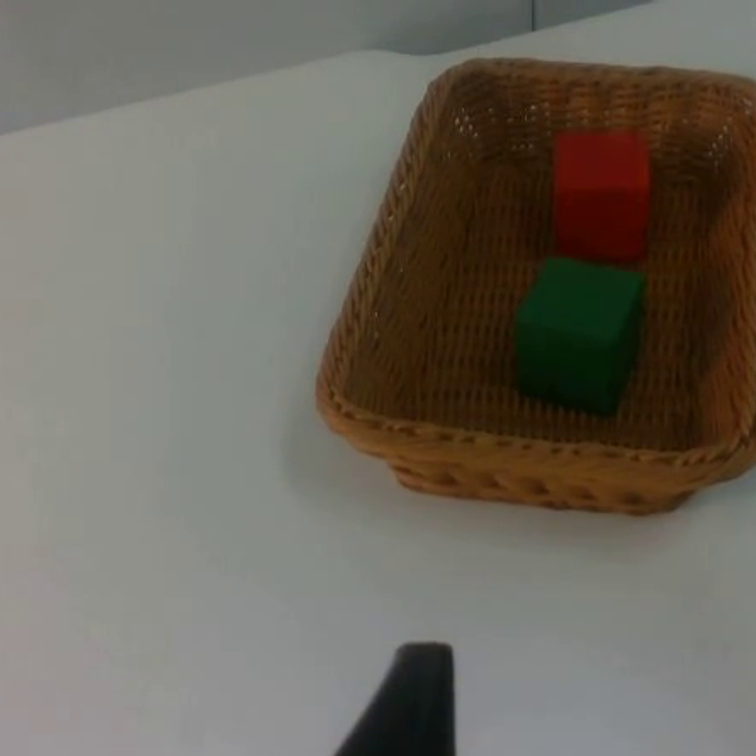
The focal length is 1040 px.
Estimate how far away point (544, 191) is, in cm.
61.3
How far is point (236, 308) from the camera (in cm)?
57.5
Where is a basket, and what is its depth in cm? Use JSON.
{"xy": [417, 369], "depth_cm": 52.1}
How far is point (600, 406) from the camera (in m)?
0.49
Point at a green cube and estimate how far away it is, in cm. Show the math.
Position in the image: (578, 318)
Opposite edges: (564, 405), (590, 263)
Size in pixels = sqrt((590 - 564)**2 + (405 - 263)**2) = 144 px
Actual size ~ 6.8 cm
Distance = focal length * actual size / size in pixels = 1040 * 6.8 / 144 = 49.1 cm
